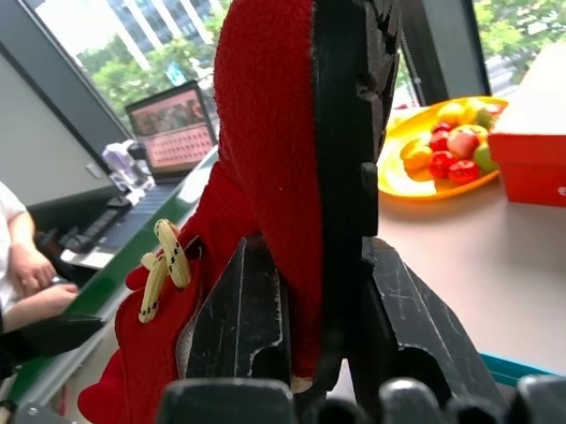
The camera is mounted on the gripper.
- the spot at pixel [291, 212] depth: 66 mm.
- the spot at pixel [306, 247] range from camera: 68 mm.
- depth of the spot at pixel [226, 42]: 67 mm.
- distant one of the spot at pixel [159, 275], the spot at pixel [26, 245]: The spot at pixel [26, 245].
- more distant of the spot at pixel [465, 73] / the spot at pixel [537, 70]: The spot at pixel [465, 73].
